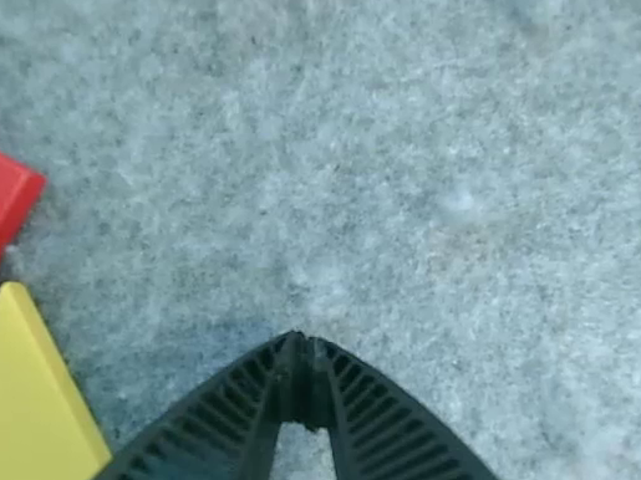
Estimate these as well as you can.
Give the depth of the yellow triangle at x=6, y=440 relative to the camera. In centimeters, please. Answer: Its depth is about 12 centimeters.
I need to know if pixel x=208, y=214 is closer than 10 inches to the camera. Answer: yes
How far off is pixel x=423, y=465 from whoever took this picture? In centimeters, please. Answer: Its depth is about 9 centimeters.
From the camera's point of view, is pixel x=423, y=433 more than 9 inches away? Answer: no
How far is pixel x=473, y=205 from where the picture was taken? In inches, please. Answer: That's 5 inches.
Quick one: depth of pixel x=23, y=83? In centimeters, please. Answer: Approximately 15 centimeters.
